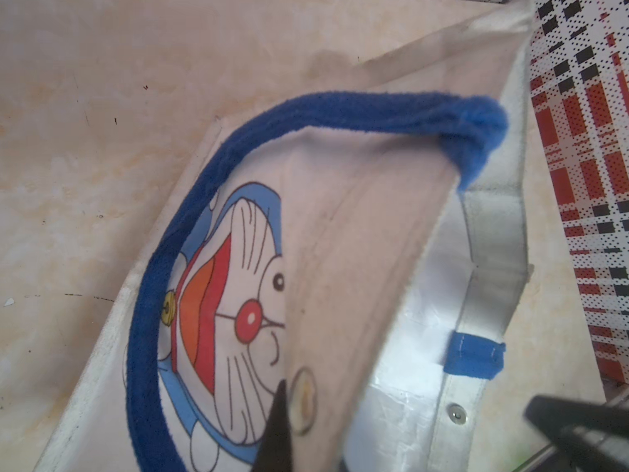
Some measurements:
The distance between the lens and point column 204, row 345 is 13.4 centimeters.
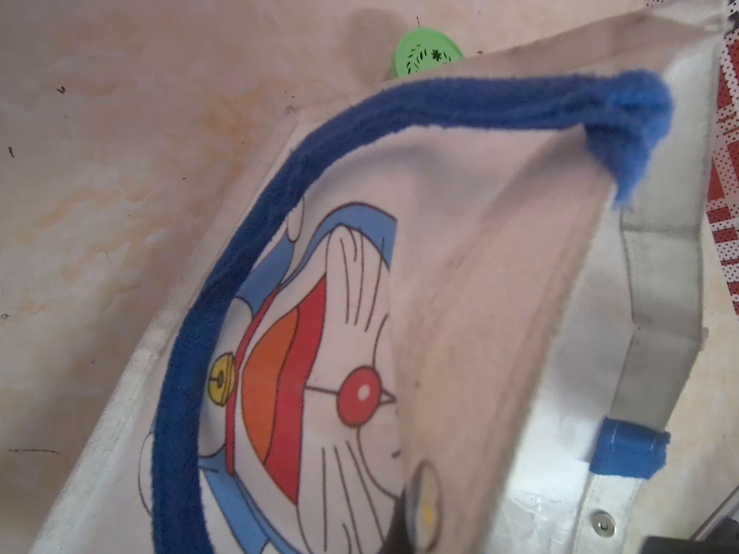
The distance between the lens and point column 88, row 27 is 30.1 centimeters.
